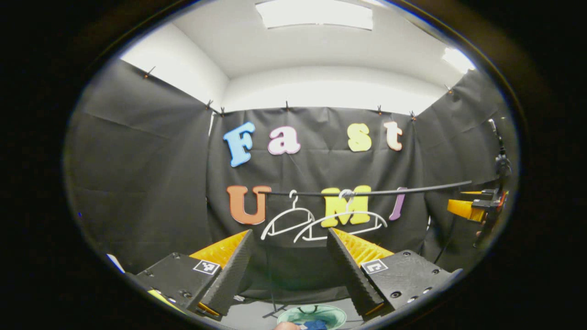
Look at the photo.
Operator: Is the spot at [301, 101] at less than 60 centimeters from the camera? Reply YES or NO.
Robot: NO
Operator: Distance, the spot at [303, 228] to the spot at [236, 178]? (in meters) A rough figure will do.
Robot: 0.53 meters
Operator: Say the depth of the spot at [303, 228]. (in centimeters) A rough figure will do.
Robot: 80 centimeters
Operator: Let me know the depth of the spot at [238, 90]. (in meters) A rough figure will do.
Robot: 1.59 meters
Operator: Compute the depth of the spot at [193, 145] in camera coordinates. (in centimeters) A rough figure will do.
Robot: 74 centimeters
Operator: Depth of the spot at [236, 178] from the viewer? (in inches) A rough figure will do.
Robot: 34 inches
